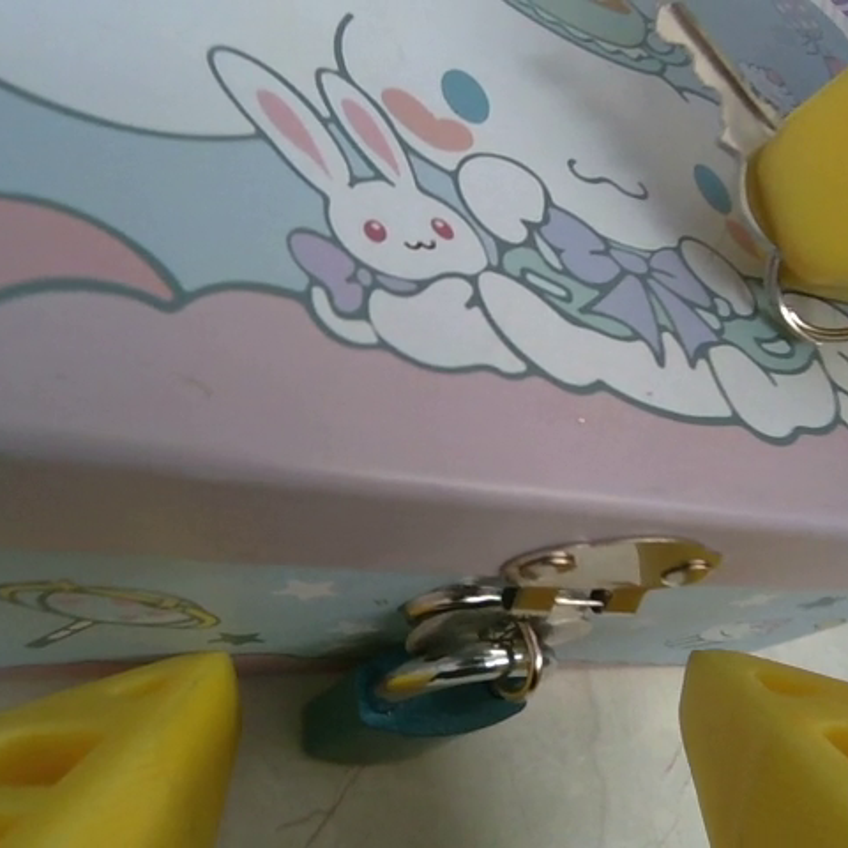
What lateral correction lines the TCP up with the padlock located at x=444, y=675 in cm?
left 0.2
